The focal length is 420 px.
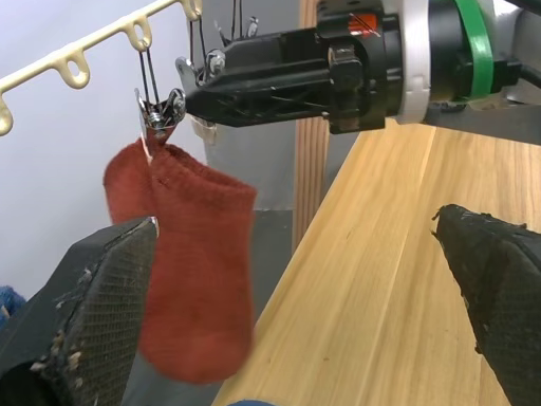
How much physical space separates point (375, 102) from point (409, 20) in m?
0.035

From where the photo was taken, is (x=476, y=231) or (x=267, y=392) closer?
(x=476, y=231)

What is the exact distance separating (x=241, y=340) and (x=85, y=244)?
0.242 metres

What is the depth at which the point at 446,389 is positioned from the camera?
0.310 m

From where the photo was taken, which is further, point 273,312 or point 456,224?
point 273,312

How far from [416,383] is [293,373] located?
0.093m

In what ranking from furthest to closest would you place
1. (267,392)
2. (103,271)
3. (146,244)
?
(267,392), (146,244), (103,271)

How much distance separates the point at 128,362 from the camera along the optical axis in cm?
8.0

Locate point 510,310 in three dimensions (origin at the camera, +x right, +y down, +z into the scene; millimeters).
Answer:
(44, 20, 77)

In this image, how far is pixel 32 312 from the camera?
0.063m

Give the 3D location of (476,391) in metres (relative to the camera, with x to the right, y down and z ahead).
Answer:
(0.151, 0.139, 0.308)

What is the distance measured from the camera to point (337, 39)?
178mm

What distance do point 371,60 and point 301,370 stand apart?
0.799ft

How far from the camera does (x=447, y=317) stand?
1.171 ft

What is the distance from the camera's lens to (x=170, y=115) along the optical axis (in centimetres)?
19.8

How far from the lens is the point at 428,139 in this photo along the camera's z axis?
0.572 m

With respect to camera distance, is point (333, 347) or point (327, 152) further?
point (327, 152)

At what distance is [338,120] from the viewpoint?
191 mm

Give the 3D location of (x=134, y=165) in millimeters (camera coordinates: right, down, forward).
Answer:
(-70, -20, 215)

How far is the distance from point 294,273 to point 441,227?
0.307 metres

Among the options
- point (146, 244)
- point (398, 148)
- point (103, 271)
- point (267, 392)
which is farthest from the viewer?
point (398, 148)

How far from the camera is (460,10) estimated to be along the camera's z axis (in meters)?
0.172

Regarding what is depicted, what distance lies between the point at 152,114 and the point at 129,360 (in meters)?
0.140
